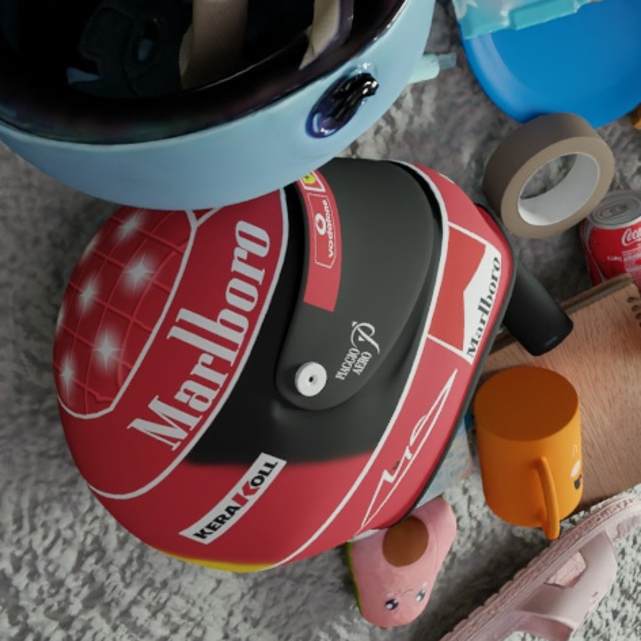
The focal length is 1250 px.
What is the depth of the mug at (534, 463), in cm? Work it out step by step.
Opposite edges: (536, 366), (550, 539)
Actual size ≈ 13.0 cm
Apparent size = √((550 - 536)² + (539 - 366)²) = 174 px
Distance from the camera = focal length × actual size / apparent size = 1250 × 13.0 / 174 = 93.4 cm
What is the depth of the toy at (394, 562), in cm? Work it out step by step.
Opposite edges: (353, 583), (456, 529)
Actual size ≈ 9.0 cm
Apparent size = √((456 - 353)² + (583 - 529)²) = 116 px
Distance from the camera = focal length × actual size / apparent size = 1250 × 9.0 / 116 = 97.0 cm
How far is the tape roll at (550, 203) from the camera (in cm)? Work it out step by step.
Opposite edges: (495, 213), (600, 135)
Actual size ≈ 9.5 cm
Apparent size = √((600 - 495)² + (213 - 135)²) = 131 px
Distance from the camera = focal length × actual size / apparent size = 1250 × 9.5 / 131 = 90.6 cm
